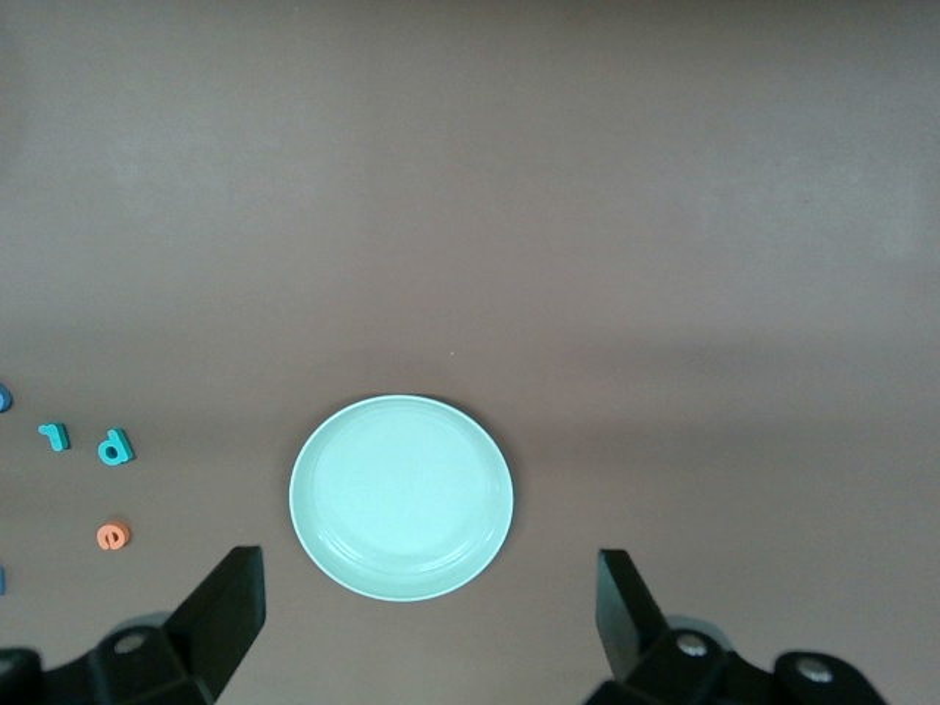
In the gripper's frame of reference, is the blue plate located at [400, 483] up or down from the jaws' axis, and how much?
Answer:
down: 10.0 centimetres
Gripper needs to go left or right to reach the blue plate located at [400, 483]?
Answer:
left
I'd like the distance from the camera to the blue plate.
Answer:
52.3 centimetres
